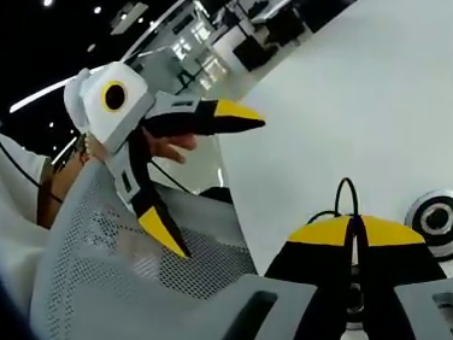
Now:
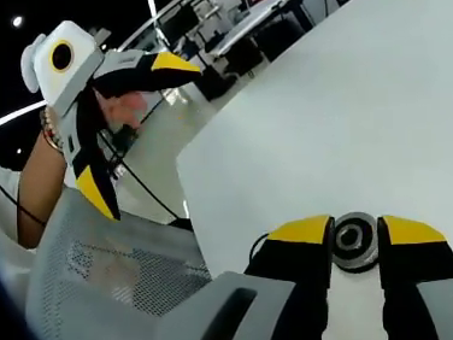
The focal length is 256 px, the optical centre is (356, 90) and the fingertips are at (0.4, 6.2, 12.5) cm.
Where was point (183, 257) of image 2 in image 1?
[220, 233]
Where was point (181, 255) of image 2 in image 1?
[217, 230]
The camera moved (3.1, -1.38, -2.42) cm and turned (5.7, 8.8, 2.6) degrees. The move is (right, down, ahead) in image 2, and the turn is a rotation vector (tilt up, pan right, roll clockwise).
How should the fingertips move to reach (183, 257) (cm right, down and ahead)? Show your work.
Match in image 1: (220, 233)
Lens distortion: too large to triangulate
Depth by eye ≈ 20.0 cm
Right of the camera ≈ -20.3 cm
Down from the camera ≈ 19.7 cm
From the fingertips = (right, down, depth) - fingertips = (-20.3, 19.7, 20.0) - (0.4, 6.2, 12.5) = (-20.7, 13.5, 7.5) cm
Would the fingertips close on that exact spot? no
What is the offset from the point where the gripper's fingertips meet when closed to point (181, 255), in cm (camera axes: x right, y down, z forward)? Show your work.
Match in image 1: (217, 230)
Lens distortion: too large to triangulate
Depth by eye ≈ 20.1 cm
Right of the camera ≈ -20.7 cm
Down from the camera ≈ 19.5 cm
From the fingertips = (right, down, depth) - fingertips = (-20.7, 19.5, 20.1) - (0.4, 6.2, 12.5) = (-21.1, 13.3, 7.6) cm
Would the fingertips close on that exact spot? no
